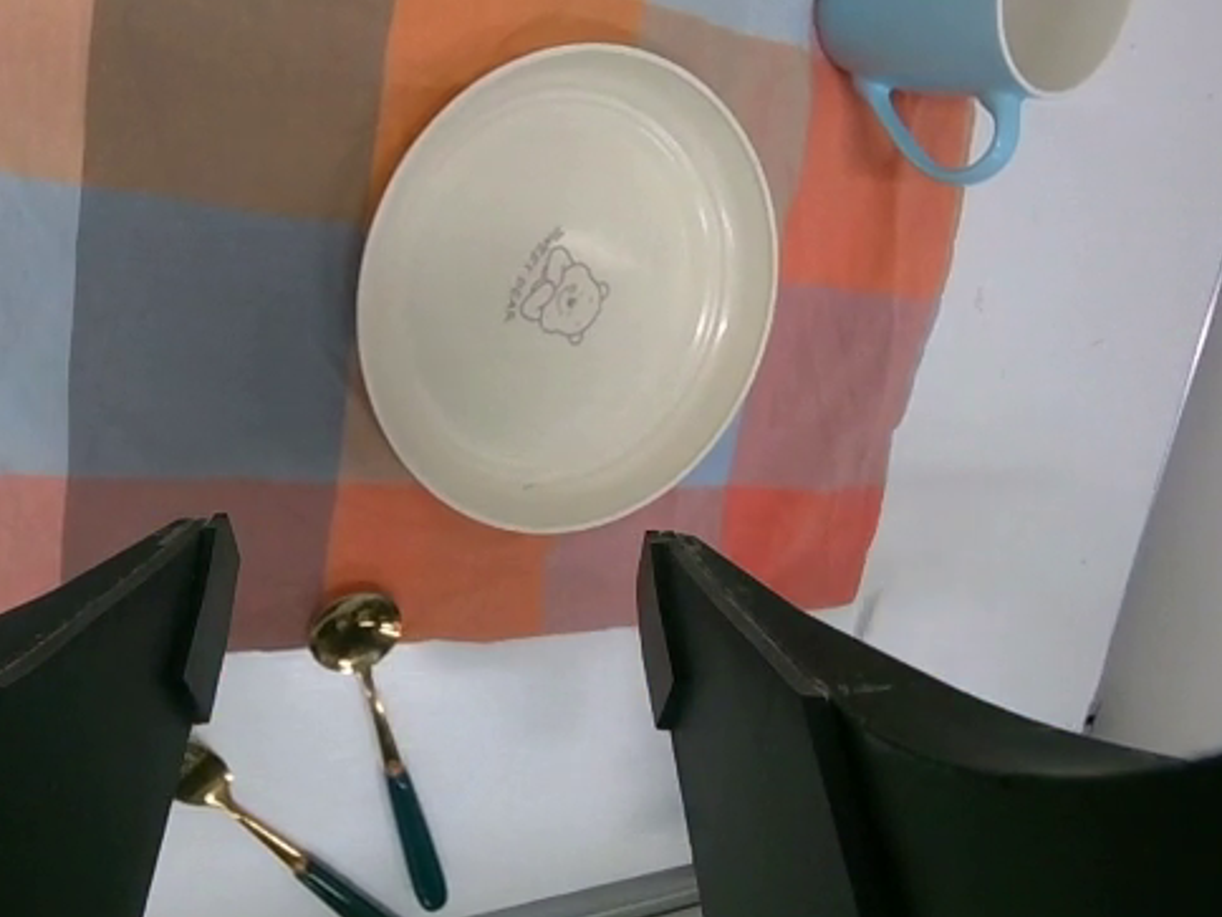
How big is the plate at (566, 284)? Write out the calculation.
True size ≈ 19.8 cm
Edges: (566, 46), (566, 531)
Size in pixels = 531 − 46 = 485 px
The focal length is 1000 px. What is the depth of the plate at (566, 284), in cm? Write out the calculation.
Distance = focal length × true size / size in pixels = 1000 × 19.8 / 485 = 40.8 cm
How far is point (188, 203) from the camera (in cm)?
34.3
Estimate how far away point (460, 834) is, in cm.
48.3
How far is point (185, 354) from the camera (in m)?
0.357
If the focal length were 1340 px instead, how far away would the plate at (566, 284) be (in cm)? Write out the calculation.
Distance = focal length × true size / size in pixels = 1340 × 19.8 / 485 = 54.7 cm
